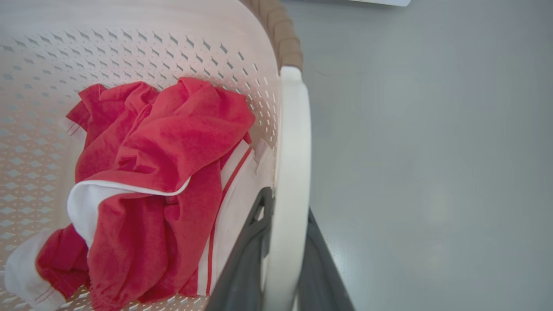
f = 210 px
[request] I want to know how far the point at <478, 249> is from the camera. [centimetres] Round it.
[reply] 20 centimetres.
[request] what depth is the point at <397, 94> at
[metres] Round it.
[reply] 0.22 metres.
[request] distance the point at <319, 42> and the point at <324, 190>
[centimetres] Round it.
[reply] 16 centimetres.
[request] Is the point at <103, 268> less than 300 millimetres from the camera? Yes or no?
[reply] Yes.
